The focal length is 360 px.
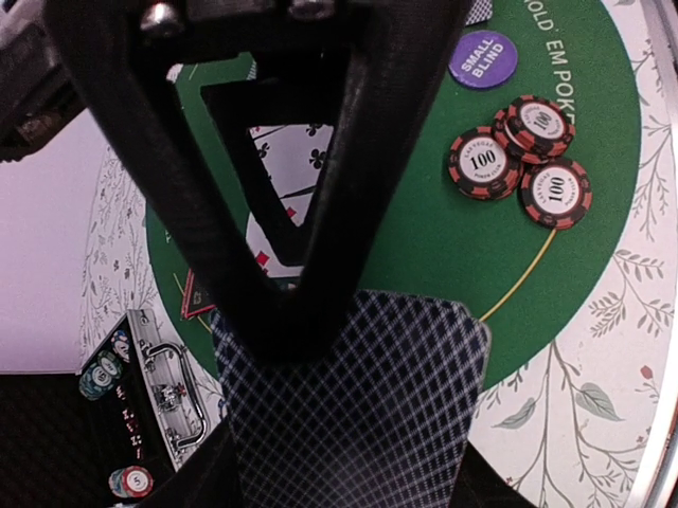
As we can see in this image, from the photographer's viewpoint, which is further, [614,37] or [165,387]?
[165,387]

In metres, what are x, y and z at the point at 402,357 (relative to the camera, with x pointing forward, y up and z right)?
(0.069, -0.022, 0.013)

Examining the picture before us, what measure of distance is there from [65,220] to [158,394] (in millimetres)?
362

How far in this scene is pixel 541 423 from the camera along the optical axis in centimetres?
16.1

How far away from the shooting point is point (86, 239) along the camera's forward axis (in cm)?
50.3

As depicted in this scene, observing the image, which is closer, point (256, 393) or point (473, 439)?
point (256, 393)

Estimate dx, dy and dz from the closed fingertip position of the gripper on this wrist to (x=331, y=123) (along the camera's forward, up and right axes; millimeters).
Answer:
(30, 96, -2)

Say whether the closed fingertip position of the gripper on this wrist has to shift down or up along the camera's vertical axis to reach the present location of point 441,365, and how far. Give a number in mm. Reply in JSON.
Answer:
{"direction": "up", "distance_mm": 29}

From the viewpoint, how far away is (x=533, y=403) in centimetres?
16.6

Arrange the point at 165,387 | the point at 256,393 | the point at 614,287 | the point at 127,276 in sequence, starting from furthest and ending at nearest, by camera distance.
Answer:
the point at 127,276, the point at 165,387, the point at 614,287, the point at 256,393

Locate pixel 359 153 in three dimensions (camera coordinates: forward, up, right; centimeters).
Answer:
(5.5, 1.5, 0.4)

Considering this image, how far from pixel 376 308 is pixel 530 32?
0.735 feet

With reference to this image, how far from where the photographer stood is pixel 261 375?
0.244 ft

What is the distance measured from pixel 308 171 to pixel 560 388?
8.56 inches

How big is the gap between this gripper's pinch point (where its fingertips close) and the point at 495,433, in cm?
13.2

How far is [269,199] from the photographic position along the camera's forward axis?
128 mm

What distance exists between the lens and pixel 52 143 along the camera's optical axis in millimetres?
432

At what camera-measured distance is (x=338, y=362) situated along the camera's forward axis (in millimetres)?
73

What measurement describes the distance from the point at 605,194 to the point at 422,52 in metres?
0.173

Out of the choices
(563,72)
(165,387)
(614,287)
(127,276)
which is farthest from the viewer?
(127,276)

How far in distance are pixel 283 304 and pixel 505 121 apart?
16.8 cm

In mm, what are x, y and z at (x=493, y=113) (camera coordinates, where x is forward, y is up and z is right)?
(195, 82, 95)

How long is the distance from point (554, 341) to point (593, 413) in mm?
48

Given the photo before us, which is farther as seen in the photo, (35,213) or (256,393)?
(35,213)

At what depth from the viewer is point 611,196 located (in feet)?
0.507

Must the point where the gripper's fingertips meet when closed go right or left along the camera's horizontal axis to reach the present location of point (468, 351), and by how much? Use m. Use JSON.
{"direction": "right", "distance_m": 0.025}

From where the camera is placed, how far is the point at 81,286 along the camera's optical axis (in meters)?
0.498
